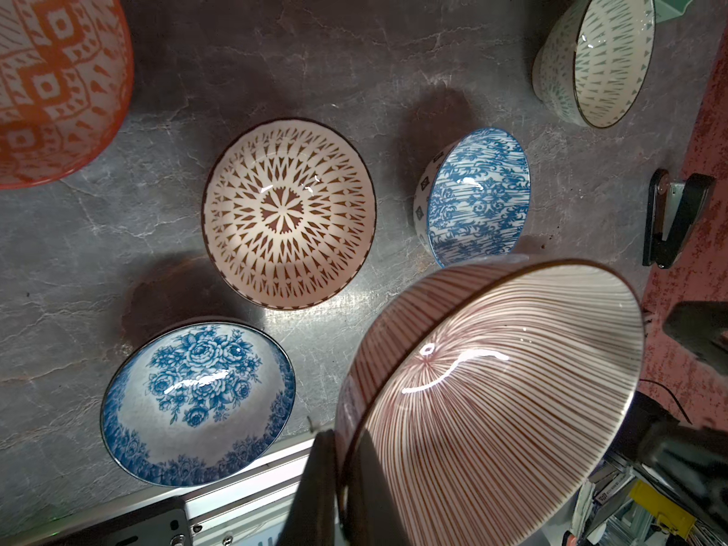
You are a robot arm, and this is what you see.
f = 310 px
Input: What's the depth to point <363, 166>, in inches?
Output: That's 8.0 in.
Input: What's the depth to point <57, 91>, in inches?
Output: That's 6.1 in.
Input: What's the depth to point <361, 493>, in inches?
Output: That's 2.7 in.
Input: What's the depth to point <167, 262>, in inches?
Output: That's 8.3 in.
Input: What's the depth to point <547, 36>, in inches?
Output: That's 13.0 in.
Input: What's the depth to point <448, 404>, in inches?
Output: That's 5.9 in.
